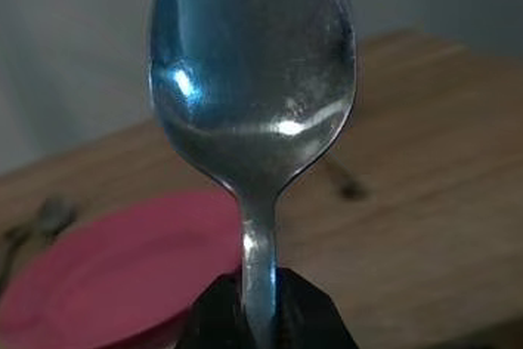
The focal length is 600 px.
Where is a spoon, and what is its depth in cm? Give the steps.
Pixel: (256, 59)
Opposite edges: (158, 119), (347, 119)
Span in the image = 347 − 158 = 189 px
Real span ≈ 3.8 cm
Distance from the camera = focal length × real span / span in the image = 600 × 3.8 / 189 = 12.1 cm
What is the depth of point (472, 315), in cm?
30.8
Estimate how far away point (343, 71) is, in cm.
12.0
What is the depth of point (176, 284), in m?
0.438
